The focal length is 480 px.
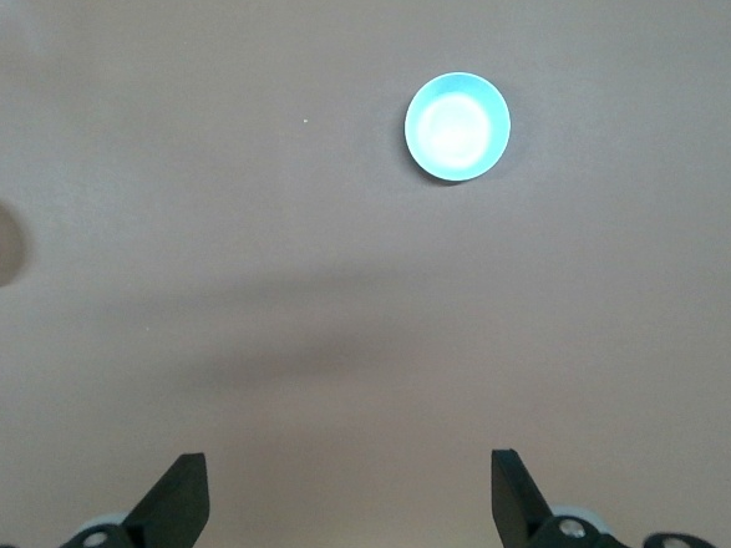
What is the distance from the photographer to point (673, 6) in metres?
0.550

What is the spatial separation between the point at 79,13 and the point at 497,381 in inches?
27.61

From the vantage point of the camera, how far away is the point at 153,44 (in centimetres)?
60.0

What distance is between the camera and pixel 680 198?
583mm

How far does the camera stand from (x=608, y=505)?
0.656 m

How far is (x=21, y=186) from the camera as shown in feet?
2.100

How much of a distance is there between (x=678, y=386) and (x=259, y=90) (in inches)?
26.16

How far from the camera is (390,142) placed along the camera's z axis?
599mm

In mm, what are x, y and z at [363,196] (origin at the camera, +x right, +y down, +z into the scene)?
(-3, -98, 612)

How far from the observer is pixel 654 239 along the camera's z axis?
23.36 inches

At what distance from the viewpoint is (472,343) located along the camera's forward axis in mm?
632

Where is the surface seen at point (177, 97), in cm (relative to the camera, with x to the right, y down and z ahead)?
(-23.3, -21.9, 60.8)

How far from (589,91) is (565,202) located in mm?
134

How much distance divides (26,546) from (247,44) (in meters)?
0.795

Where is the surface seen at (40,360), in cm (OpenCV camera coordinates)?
(-45.4, 12.1, 68.1)

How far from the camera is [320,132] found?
1.978ft

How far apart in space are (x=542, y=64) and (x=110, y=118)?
1.767ft

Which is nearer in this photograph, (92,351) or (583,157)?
(583,157)

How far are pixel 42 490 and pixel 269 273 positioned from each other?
18.94 inches

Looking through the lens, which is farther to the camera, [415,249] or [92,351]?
[92,351]

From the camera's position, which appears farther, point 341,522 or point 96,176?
point 341,522
